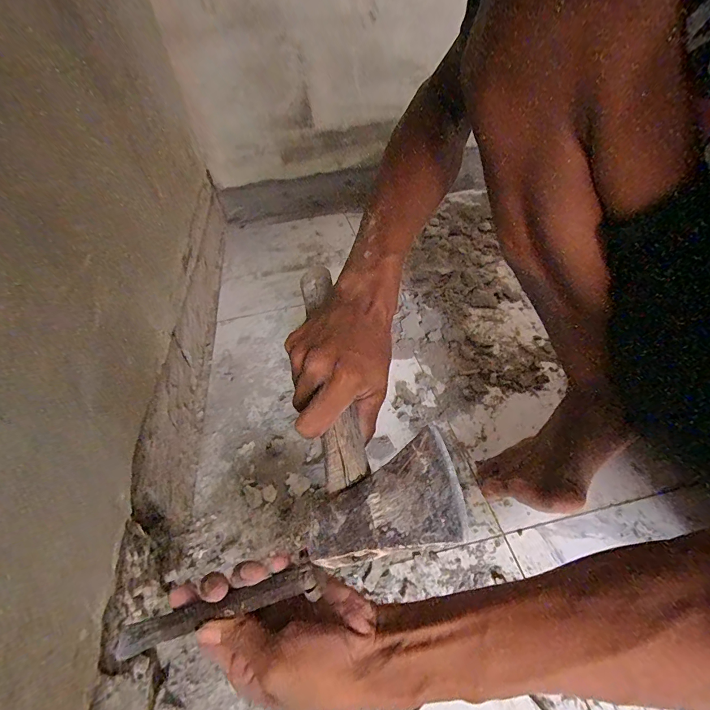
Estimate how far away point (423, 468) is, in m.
0.271
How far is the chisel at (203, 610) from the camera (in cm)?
25.2
